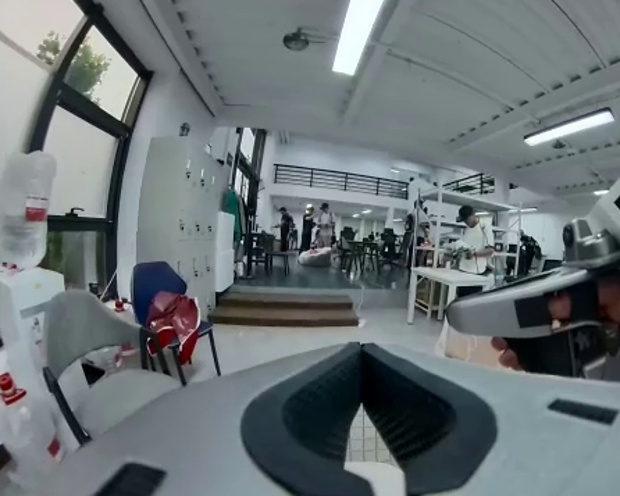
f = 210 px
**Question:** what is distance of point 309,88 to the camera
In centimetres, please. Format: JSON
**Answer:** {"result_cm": 225.3}

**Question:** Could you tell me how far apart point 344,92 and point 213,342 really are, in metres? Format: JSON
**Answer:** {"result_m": 2.902}

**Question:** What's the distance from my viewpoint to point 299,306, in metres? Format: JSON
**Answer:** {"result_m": 2.769}

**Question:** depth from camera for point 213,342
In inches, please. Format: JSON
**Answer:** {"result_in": 56.2}

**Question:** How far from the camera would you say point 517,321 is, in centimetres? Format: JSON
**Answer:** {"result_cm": 8.7}

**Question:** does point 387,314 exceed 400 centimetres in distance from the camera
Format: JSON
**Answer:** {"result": false}

